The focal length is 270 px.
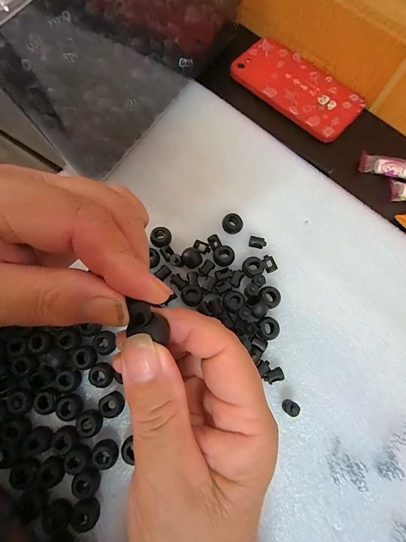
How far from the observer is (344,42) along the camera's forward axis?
268mm

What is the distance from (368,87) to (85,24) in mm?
293

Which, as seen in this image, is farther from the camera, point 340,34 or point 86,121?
point 340,34

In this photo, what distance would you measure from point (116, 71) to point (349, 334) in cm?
30.6

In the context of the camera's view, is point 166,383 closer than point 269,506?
Yes

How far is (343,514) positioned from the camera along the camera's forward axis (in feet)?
0.61

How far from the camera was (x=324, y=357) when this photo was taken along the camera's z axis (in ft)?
0.70

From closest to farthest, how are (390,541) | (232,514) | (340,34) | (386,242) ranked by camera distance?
(232,514), (390,541), (386,242), (340,34)

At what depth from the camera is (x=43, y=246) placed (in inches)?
3.79

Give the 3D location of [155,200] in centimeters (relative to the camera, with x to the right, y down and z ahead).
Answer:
(-4.4, -6.5, 25.1)

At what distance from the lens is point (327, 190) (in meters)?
0.25

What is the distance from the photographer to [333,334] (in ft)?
0.72

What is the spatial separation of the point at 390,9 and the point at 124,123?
0.25 metres

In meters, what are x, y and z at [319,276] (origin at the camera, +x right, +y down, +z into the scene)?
(0.101, 0.005, 0.233)

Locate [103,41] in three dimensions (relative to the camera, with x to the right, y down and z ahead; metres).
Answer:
(-0.098, -0.226, 0.266)

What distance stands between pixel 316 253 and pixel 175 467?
199 millimetres

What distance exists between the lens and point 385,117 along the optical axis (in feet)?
0.93

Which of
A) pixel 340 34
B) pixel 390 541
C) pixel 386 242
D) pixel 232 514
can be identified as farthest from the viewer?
pixel 340 34

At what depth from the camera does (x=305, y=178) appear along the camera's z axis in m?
0.26

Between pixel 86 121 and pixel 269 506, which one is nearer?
pixel 269 506

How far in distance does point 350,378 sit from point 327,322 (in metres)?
0.04

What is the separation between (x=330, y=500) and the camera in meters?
0.19

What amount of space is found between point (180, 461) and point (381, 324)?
0.650 ft
